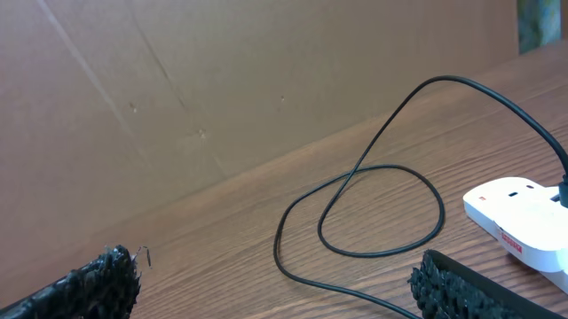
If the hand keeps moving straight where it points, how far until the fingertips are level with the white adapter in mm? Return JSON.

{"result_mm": 112}

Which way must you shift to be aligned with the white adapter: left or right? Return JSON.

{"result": "right"}

